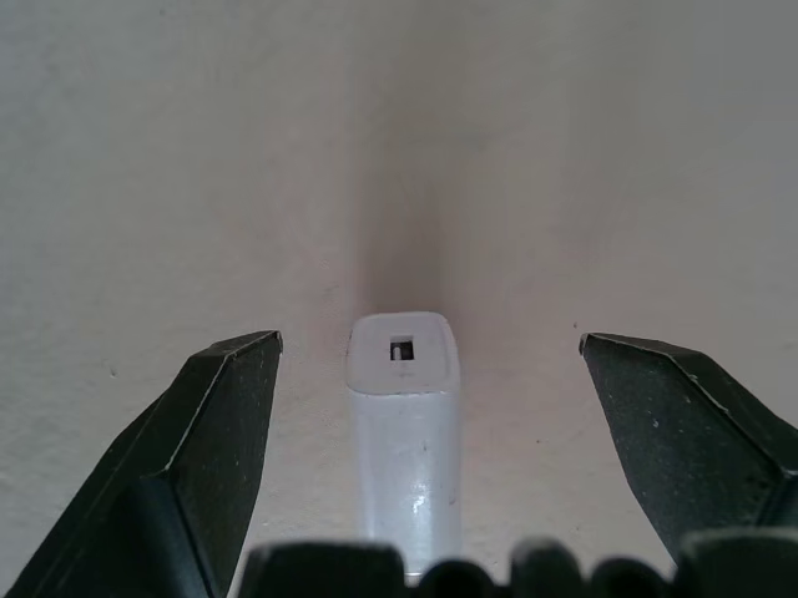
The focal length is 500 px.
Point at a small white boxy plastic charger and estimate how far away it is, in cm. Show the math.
Position in the image: (403, 366)
Opposite edges: (357, 444), (459, 444)
Span in pixels = 459 - 357 = 102 px
True span ≈ 2.2 cm
Distance = focal length * true span / span in pixels = 500 * 2.2 / 102 = 10.8 cm
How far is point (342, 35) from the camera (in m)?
0.111
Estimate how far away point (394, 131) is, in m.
0.118
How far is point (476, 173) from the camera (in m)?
0.121
